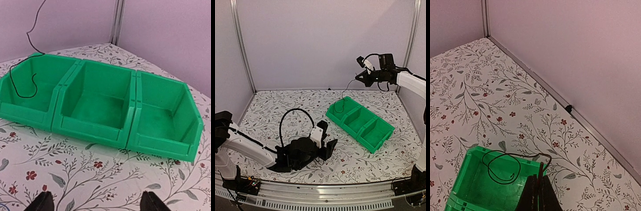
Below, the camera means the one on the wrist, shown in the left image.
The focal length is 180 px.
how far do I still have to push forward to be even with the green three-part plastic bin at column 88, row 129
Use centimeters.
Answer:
17.1 cm
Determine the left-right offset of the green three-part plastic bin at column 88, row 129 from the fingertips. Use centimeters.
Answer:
left by 1.4 cm
